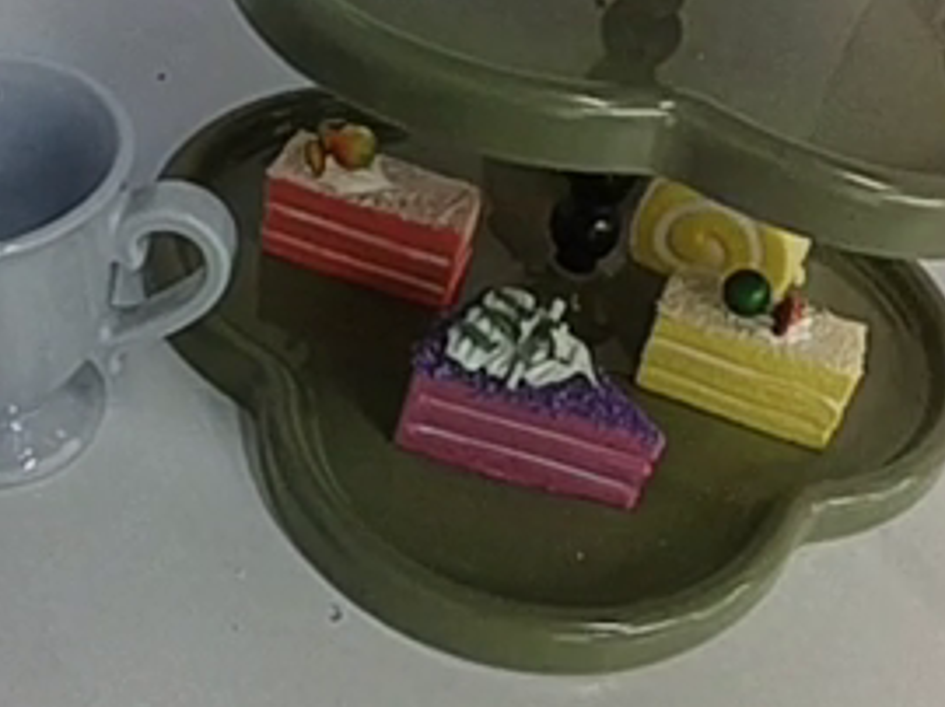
depth from camera for the yellow cake at (719,362)
A. 207 mm
B. 569 mm
C. 343 mm

C. 343 mm

How wide is the purple-and-pink cake at (509,404) from the gripper's point of view?
A. 69 mm
B. 48 mm

B. 48 mm

At what distance from the camera does the red cake at (362,215) appear?
A. 150 mm
B. 373 mm
C. 237 mm
D. 95 mm

B. 373 mm

Longest side of the red cake at (362,215) — how long?
A. 35 mm
B. 68 mm

B. 68 mm

I'm about to grab the red cake at (362,215). How wide is it?
A. 19 mm
B. 9 mm
C. 4 mm
D. 40 mm

D. 40 mm

